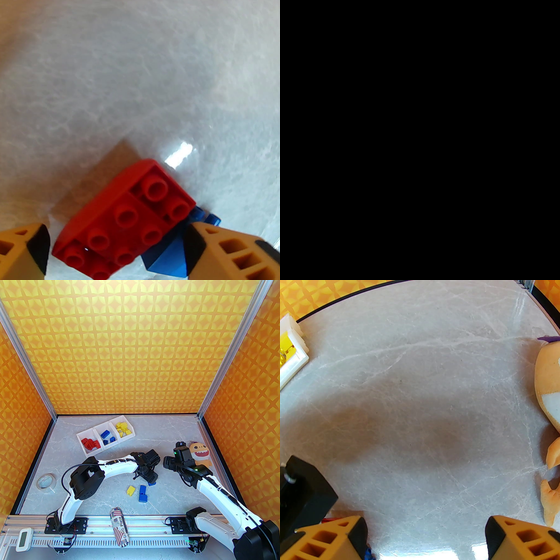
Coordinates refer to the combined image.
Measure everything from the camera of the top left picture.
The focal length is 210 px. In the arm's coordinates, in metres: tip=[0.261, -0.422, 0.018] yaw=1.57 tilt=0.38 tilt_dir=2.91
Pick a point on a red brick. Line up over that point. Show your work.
Red brick: pixel (127, 213)
Spot straight below the gripper: (100, 224)
Gap right in the image ≈ 0.011 m
Gap up in the image ≈ 0.011 m
Image right, in the arm's axes = (cos(yaw), sin(yaw)) = (cos(1.57), sin(1.57)) = (0.001, 1.000)
Image up, in the arm's axes = (-sin(yaw), cos(yaw)) = (-1.000, 0.001)
Move = gap right * image right + gap up * image up = 0.011 * (0.001, 1.000) + 0.011 * (-1.000, 0.001) = (-0.011, 0.011) m
New position = tip + move = (0.261, -0.422) + (-0.011, 0.011) = (0.250, -0.411) m
Distance to move = sqrt((-0.011)^2 + 0.011^2) = 0.016 m
Already lined up (within 0.02 m)? 0.016 < 0.02, so yes
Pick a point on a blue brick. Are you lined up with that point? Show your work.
Blue brick: pixel (168, 256)
Spot straight below the gripper: (100, 224)
Gap right in the image ≈ 0.035 m
Gap up in the image ≈ -0.023 m
Image right, in the arm's axes = (cos(yaw), sin(yaw)) = (cos(1.57), sin(1.57)) = (0.001, 1.000)
Image up, in the arm's axes = (-sin(yaw), cos(yaw)) = (-1.000, 0.001)
Move = gap right * image right + gap up * image up = 0.035 * (0.001, 1.000) + (-0.023) * (-1.000, 0.001) = (0.023, 0.035) m
New position = tip + move = (0.261, -0.422) + (0.023, 0.035) = (0.284, -0.387) m
Distance to move = sqrt(0.023^2 + 0.035^2) = 0.042 m
Lined up (within 0.02 m)? 0.042 >= 0.02, so no
